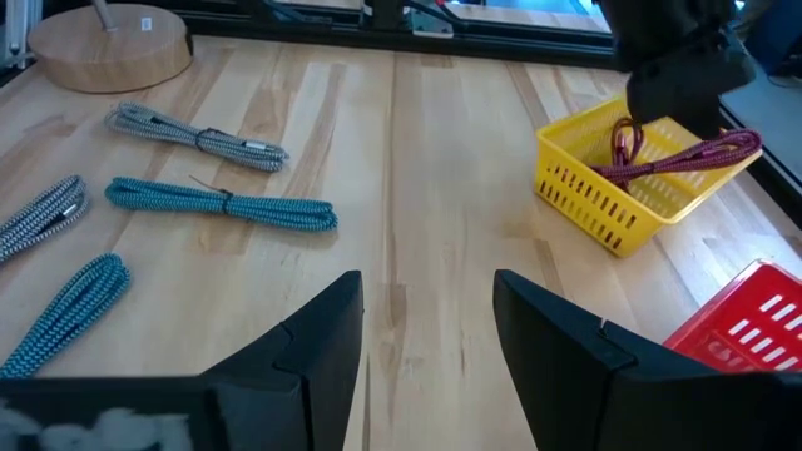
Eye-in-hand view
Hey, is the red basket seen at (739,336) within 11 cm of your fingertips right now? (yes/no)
no
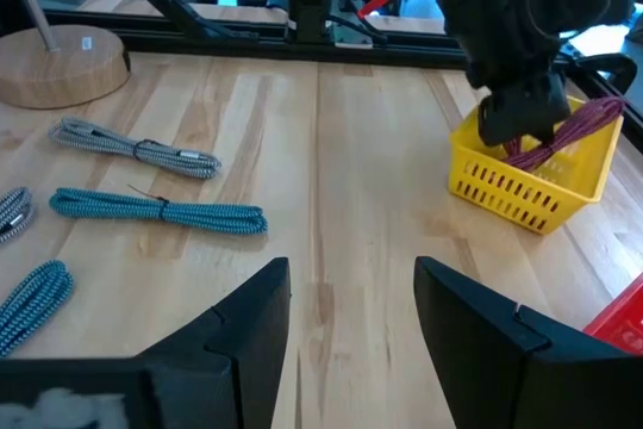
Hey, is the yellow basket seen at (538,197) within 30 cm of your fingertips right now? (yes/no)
yes
